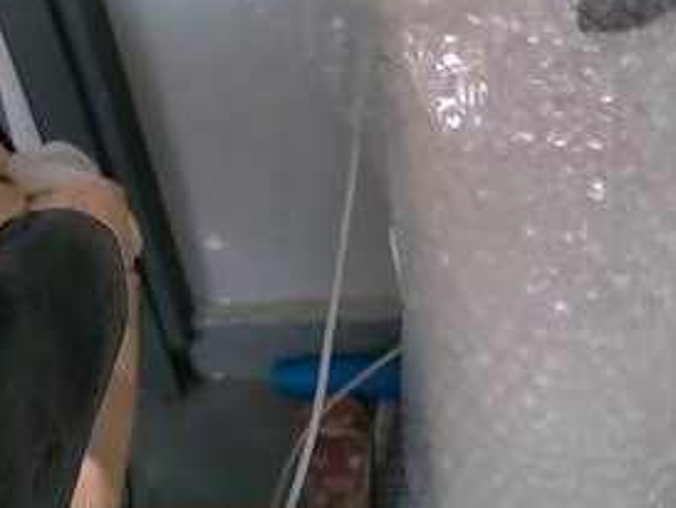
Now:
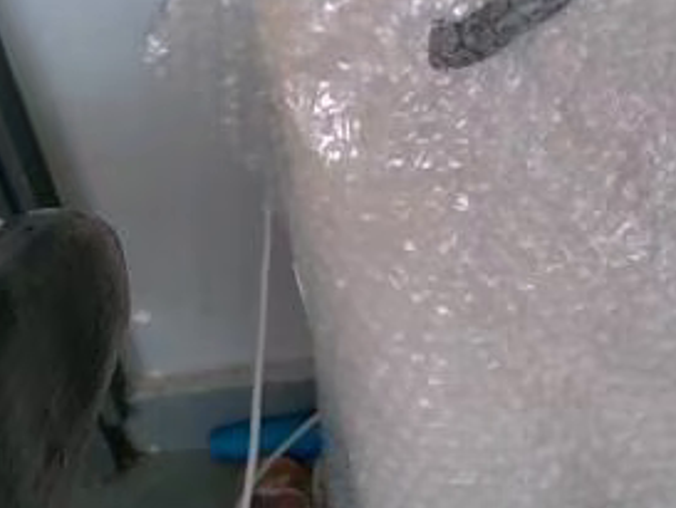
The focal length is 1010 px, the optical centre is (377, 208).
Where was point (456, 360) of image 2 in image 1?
[569, 360]
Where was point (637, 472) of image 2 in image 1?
out of view
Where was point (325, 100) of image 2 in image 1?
[449, 57]
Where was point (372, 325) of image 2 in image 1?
[475, 307]
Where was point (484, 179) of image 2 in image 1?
[626, 164]
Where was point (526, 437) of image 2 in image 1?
[633, 443]
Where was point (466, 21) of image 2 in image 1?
out of view
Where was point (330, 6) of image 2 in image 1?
out of view
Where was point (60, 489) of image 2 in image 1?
on the gripper
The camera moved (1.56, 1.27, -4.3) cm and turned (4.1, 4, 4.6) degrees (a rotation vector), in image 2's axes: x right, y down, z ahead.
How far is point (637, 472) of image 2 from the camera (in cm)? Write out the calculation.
Same point in image 1: out of view, so can't triangulate
Depth by eye: about 41.7 cm
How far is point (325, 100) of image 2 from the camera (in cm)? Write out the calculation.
Same point in image 1: (449, 57)
Lens distortion: small
Corrected for the turn = (449, 57) rotated by (-4.1, -4, -4.6) degrees = (369, 128)
Shift in x = 369 - 325 = 44 px
Pixels from centre = 369 - 377 = -8 px
Depth = (focal length * move right - pixels from centre * move ahead) / shift = (1010 * 1.56 - (-8) * (-4.3)) / 44 = (1575.6 - 34.4) / 44 = 1541.2 / 44 = 35.0 cm
